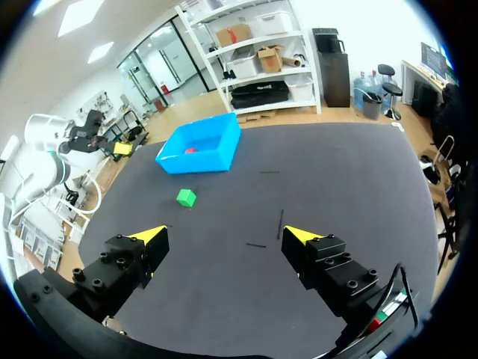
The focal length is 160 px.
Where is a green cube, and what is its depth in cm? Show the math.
Pixel: (186, 197)
Edges: (177, 193), (195, 201)
Span in the image = sqrt((195 - 177)^2 + (201 - 193)^2) = 20 px
True span ≈ 4.7 cm
Depth = focal length * true span / span in the image = 160 * 4.7 / 20 = 37.6 cm
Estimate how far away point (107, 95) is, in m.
3.138
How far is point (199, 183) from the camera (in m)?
0.407
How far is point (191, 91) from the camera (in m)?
3.583
